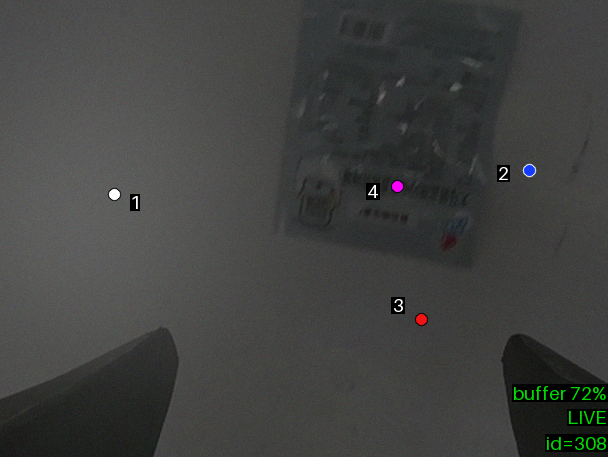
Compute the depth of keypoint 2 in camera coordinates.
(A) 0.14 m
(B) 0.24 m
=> (B)
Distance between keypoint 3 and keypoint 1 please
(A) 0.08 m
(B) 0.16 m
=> (B)
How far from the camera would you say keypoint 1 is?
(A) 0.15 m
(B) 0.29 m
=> (B)
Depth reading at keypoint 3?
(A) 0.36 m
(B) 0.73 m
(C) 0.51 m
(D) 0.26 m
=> (D)
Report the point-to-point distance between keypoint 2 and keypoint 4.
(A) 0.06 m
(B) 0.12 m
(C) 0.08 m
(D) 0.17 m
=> (A)
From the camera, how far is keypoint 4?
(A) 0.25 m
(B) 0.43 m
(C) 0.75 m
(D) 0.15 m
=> (A)
